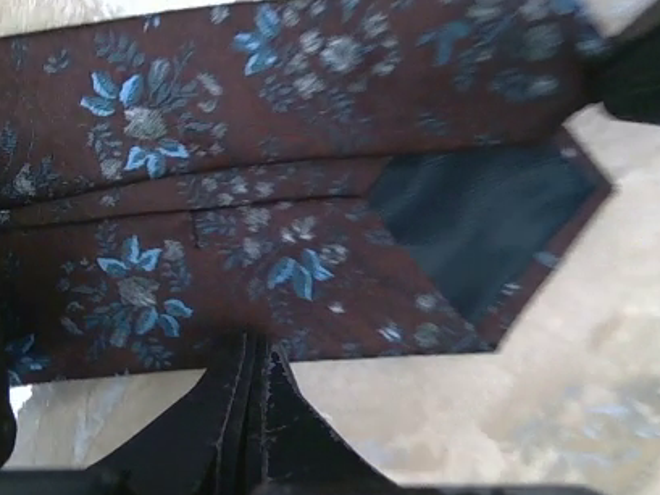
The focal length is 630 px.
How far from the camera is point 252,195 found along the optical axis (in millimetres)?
140

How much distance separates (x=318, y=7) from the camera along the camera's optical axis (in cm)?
12.4

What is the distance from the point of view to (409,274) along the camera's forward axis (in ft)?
0.495

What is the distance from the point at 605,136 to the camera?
17.1cm

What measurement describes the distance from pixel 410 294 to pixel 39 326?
0.277 ft

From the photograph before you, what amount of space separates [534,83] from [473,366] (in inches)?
3.10

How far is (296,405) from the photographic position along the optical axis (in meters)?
0.101

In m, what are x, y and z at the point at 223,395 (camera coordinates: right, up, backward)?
(-0.018, -0.025, -0.104)

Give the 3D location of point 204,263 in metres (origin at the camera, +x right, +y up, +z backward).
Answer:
(-0.028, -0.004, -0.140)

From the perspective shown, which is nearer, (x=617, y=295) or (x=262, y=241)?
(x=262, y=241)

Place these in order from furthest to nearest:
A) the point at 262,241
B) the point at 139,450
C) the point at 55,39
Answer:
the point at 262,241 → the point at 55,39 → the point at 139,450

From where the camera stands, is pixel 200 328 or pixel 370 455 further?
pixel 370 455

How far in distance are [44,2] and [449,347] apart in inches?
4.74

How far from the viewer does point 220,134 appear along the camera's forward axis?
13.2 cm

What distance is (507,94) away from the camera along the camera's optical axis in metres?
0.127

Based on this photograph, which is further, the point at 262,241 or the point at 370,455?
the point at 370,455

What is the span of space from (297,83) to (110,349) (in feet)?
0.233

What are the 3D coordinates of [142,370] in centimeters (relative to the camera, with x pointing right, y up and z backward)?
(-4.3, -2.8, -14.1)

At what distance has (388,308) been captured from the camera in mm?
151

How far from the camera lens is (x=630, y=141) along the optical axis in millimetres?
173

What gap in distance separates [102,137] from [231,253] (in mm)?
37

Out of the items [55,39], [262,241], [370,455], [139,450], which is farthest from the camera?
[370,455]
